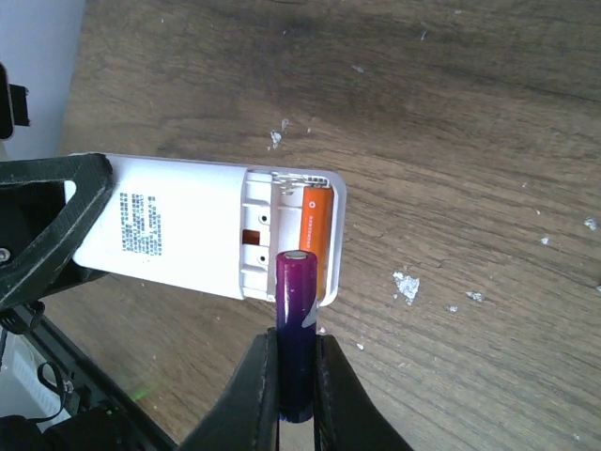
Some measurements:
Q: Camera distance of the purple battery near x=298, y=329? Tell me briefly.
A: Close to 8.5 centimetres.
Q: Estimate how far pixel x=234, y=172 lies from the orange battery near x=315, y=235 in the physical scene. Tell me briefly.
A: Close to 3.8 centimetres.
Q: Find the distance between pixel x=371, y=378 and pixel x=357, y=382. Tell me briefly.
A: Roughly 22.5 centimetres.
